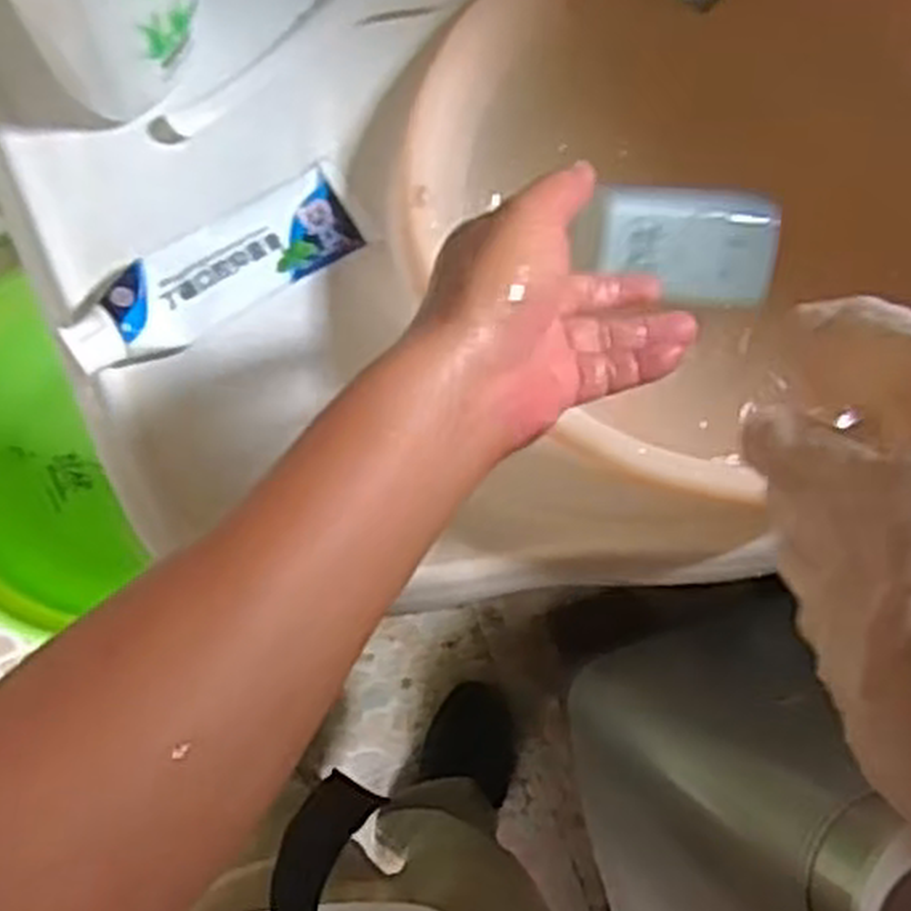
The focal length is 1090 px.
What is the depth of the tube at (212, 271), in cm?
58.5
